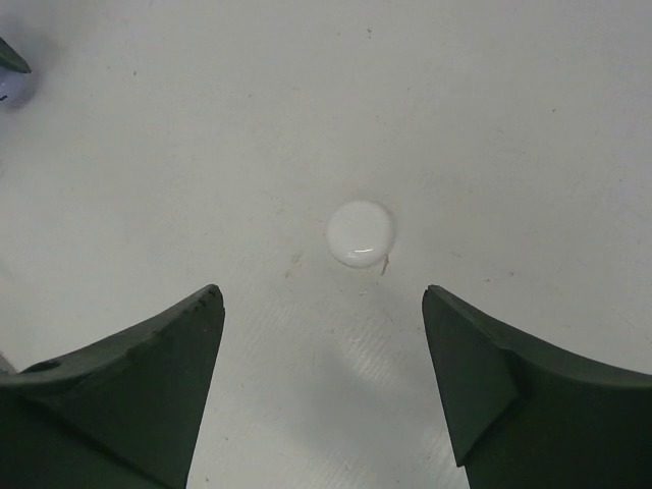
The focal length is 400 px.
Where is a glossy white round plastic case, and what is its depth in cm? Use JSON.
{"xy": [361, 226], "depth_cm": 29.0}
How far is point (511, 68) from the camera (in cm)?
31.4
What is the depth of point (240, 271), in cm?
30.8
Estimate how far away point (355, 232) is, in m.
0.290
